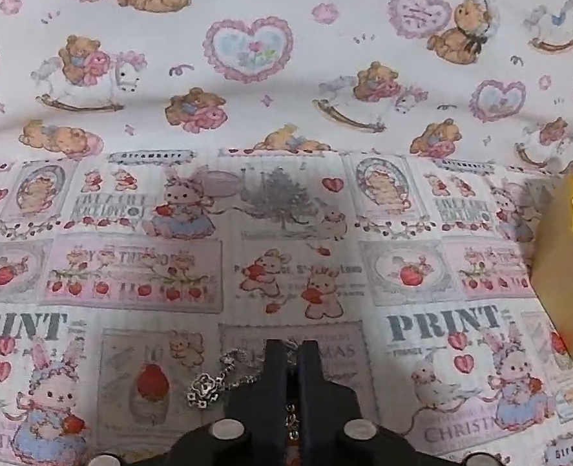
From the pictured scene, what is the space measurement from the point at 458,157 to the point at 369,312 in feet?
0.404

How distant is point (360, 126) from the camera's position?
7.74 inches

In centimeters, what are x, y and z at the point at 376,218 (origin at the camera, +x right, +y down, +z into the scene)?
(4.2, -0.7, 18.3)

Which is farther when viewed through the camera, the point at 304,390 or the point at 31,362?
the point at 31,362

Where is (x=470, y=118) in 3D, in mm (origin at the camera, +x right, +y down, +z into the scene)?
(101, -64, 195)

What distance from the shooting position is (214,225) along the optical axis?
16.9cm

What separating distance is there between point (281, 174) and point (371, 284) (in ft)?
0.232

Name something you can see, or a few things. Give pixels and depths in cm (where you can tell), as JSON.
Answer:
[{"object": "printed cloth", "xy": [159, 270], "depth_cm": 15.0}, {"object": "small silver chain", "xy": [246, 378]}]

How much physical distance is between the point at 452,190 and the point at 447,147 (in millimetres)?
29

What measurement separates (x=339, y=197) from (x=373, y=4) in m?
0.091

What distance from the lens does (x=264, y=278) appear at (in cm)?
15.5

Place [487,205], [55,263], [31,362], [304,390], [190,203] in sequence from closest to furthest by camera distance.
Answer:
[304,390] → [31,362] → [55,263] → [190,203] → [487,205]

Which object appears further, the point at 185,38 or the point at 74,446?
the point at 185,38

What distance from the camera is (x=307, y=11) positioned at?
14.4 centimetres

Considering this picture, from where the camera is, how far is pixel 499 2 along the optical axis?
5.55 inches

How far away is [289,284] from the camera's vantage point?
15.5 cm

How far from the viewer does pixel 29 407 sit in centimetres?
10.6

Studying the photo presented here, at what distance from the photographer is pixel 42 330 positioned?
12.4 centimetres
